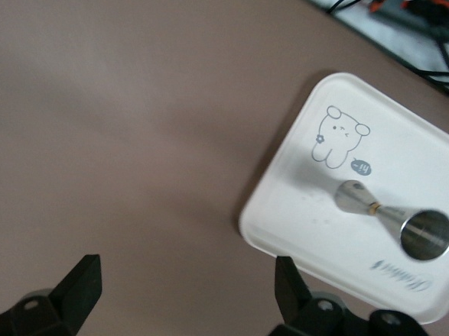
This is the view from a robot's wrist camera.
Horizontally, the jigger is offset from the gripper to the right.
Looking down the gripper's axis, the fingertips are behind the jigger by 0.092m.
